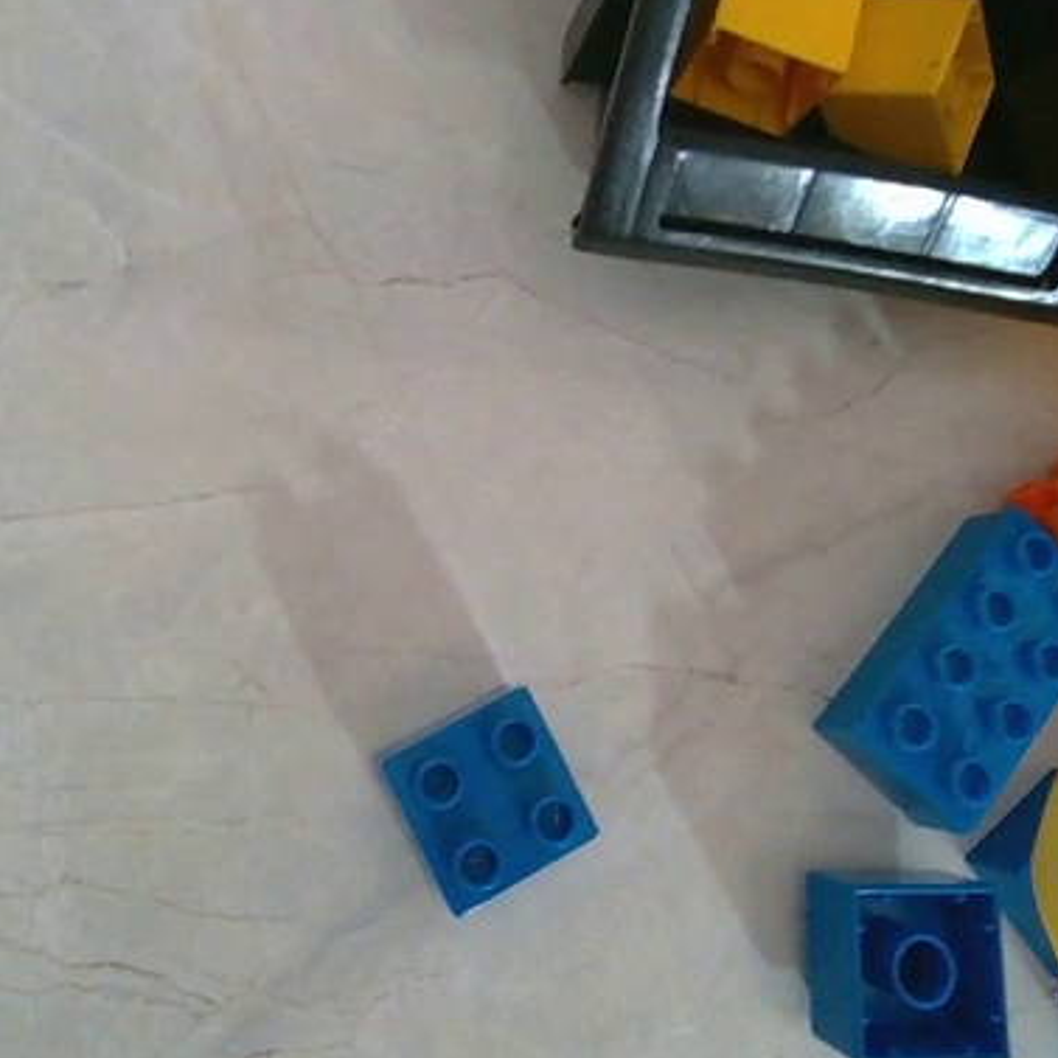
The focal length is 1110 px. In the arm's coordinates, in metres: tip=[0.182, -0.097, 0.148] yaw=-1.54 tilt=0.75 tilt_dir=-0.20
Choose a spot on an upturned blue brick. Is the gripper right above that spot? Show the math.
Upturned blue brick: pixel (905, 961)
Spot straight below the gripper: (336, 773)
Offset right in the picture ≈ 0.110 m
Offset up in the picture ≈ -0.036 m
Picture right, in the arm's axes = (cos(yaw), sin(yaw)) = (cos(-1.54), sin(-1.54)) = (0.031, -1.000)
Picture up, in the arm's axes = (-sin(yaw), cos(yaw)) = (1.000, 0.031)
Move = offset right × picture right + offset up × picture up = 0.110 × (0.031, -1.000) + (-0.036) × (1.000, 0.031) = (-0.033, -0.111) m
Goal = tip + move = (0.182, -0.097) + (-0.033, -0.111) = (0.149, -0.208) m
Length of the move = √((-0.033)² + (-0.111)²) = 0.116 m
Lined up (within 0.02 m)? 0.116 ≥ 0.02, so no
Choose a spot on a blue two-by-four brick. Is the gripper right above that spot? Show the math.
Blue two-by-four brick: pixel (972, 669)
Spot straight below the gripper: (336, 773)
Offset right in the picture ≈ 0.128 m
Offset up in the picture ≈ 0.019 m
Picture right, in the arm's axes = (cos(yaw), sin(yaw)) = (cos(-1.54), sin(-1.54)) = (0.031, -1.000)
Picture up, in the arm's axes = (-sin(yaw), cos(yaw)) = (1.000, 0.031)
Move = offset right × picture right + offset up × picture up = 0.128 × (0.031, -1.000) + 0.019 × (1.000, 0.031) = (0.023, -0.127) m
Goal = tip + move = (0.182, -0.097) + (0.023, -0.127) = (0.205, -0.224) m
Length of the move = √(0.023² + (-0.127)²) = 0.129 m
Lined up (within 0.02 m)? 0.129 ≥ 0.02, so no
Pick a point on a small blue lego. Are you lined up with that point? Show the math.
Small blue lego: pixel (492, 795)
Spot straight below the gripper: (336, 773)
Offset right in the picture ≈ 0.030 m
Offset up in the picture ≈ -0.004 m
Picture right, in the arm's axes = (cos(yaw), sin(yaw)) = (cos(-1.54), sin(-1.54)) = (0.031, -1.000)
Picture up, in the arm's axes = (-sin(yaw), cos(yaw)) = (1.000, 0.031)
Move = offset right × picture right + offset up × picture up = 0.030 × (0.031, -1.000) + (-0.004) × (1.000, 0.031) = (-0.003, -0.030) m
Goal = tip + move = (0.182, -0.097) + (-0.003, -0.030) = (0.179, -0.127) m
Length of the move = √((-0.003)² + (-0.030)²) = 0.030 m
Lined up (within 0.02 m)? 0.030 ≥ 0.02, so no
